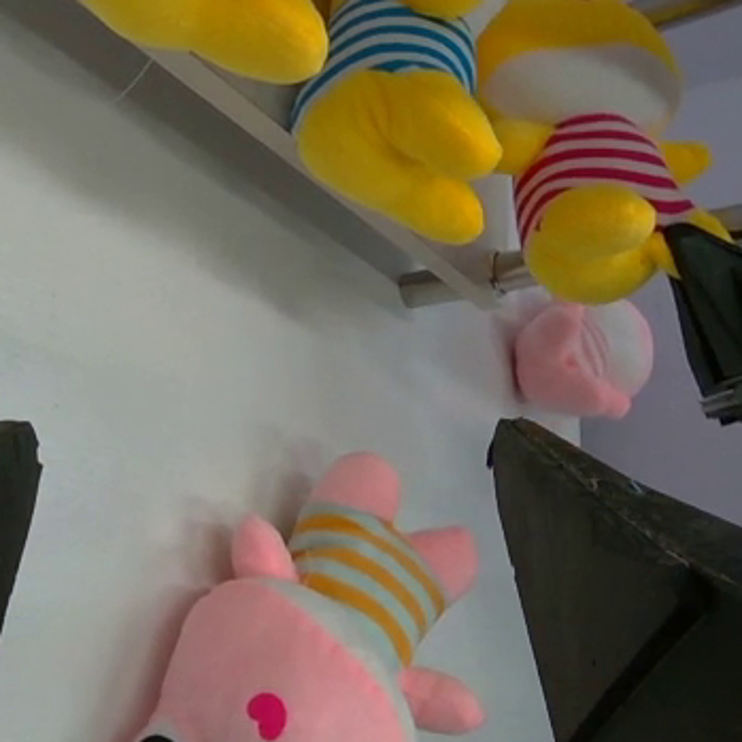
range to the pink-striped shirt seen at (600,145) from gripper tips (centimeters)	32.4
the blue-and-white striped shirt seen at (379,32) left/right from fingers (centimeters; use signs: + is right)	4.0
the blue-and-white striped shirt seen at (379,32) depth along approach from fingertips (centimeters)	22.5
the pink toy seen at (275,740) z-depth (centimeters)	29.6
